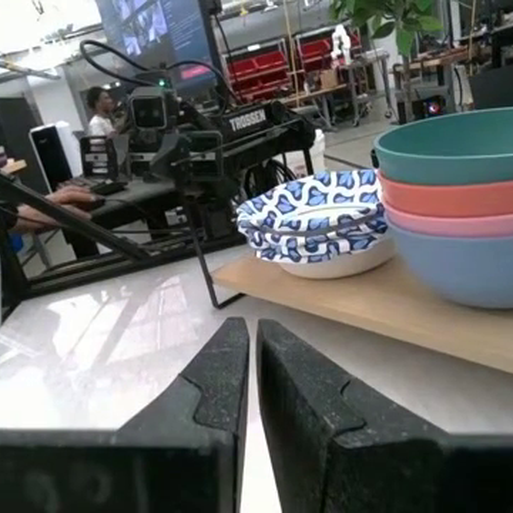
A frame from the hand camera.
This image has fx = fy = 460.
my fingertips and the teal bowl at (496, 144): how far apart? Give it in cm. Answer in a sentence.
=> Distance from the claw tips to the teal bowl is estimated at 36.4 centimeters.
